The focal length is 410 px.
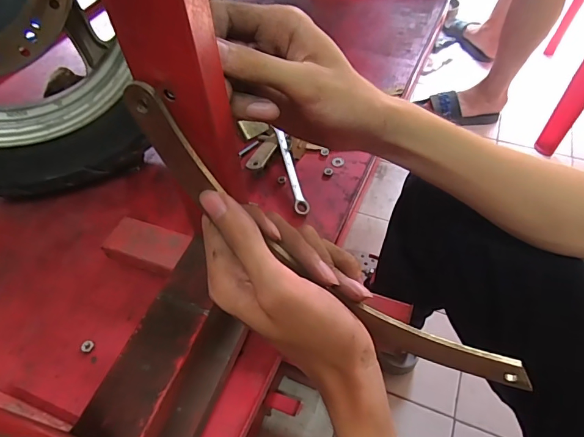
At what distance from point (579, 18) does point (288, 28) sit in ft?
5.082

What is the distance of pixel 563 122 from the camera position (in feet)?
3.675

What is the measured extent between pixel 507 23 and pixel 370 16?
0.518 metres

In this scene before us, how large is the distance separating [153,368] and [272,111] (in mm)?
163

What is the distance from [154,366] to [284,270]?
0.349 ft

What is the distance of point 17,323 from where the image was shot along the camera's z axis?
381 mm

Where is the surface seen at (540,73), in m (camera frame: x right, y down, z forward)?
(0.965, -0.562, 1.573)

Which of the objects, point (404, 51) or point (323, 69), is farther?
point (404, 51)

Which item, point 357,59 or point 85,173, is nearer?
point 85,173

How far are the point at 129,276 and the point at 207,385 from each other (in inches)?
5.86

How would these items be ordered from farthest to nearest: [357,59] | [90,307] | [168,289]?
[357,59], [90,307], [168,289]

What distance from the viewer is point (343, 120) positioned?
0.789 ft

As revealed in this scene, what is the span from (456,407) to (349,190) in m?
0.560

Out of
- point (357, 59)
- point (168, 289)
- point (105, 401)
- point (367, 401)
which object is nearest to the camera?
point (367, 401)

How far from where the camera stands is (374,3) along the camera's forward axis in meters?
0.738

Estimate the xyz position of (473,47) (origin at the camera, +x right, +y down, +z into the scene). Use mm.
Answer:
(674, -636, 1511)

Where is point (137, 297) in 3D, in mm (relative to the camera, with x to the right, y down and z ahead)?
(-148, 76, 389)

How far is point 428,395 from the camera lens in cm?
78.6

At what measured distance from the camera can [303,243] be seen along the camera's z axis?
0.757 feet

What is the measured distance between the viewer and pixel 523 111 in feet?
5.610

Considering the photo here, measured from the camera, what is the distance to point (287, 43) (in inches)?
9.04

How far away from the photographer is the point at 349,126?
0.811 feet

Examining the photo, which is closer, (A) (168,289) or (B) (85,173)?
(A) (168,289)
